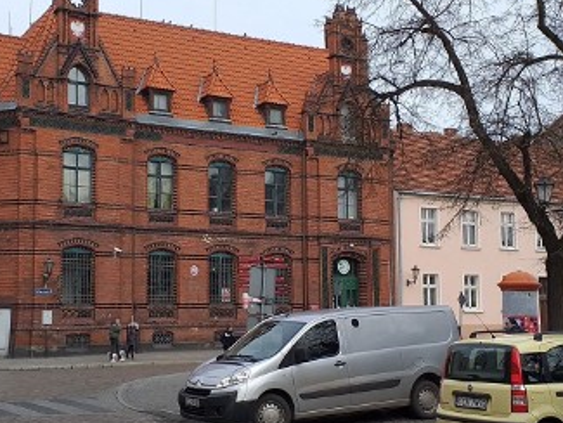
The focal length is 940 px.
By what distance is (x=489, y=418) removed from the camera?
11.4m

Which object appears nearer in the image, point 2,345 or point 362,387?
point 362,387

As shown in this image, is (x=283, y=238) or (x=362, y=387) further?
(x=283, y=238)

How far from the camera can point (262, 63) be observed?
46697 mm

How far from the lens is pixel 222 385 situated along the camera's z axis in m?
14.6

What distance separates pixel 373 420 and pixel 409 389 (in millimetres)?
838

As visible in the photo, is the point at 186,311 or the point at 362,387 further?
the point at 186,311

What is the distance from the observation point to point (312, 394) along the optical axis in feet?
49.5

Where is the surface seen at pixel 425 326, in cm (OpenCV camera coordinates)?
(252, 202, 1655)

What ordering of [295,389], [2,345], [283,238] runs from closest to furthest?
1. [295,389]
2. [2,345]
3. [283,238]

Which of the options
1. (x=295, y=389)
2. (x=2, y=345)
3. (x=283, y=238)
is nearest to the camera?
(x=295, y=389)

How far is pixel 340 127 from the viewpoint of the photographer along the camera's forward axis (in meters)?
20.6

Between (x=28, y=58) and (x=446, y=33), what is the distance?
22178mm

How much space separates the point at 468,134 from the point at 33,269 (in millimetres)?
21559

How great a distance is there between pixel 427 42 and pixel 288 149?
2374 centimetres

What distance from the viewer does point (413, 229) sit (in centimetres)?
4625

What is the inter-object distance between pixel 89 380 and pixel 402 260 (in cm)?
2285

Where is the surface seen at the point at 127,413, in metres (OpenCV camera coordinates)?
(-2.99, 3.91, 17.97)

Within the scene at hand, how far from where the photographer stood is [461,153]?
2118cm

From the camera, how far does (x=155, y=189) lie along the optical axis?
130 ft

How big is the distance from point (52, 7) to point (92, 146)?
6.63 m

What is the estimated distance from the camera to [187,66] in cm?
4352

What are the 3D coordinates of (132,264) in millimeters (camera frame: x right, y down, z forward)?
(-6141, 2176, 38341)
